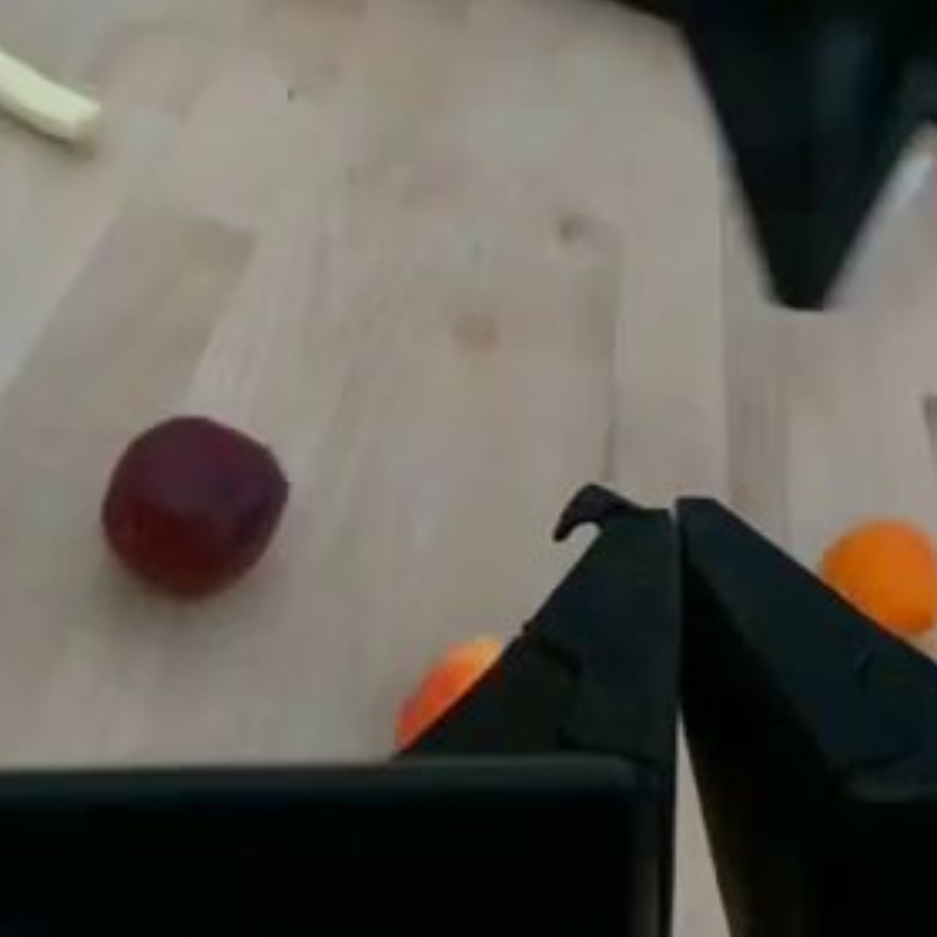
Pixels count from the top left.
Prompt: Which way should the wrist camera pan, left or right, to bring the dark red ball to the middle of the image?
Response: Left.

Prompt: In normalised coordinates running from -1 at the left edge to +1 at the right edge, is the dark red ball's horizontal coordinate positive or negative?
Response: Negative.

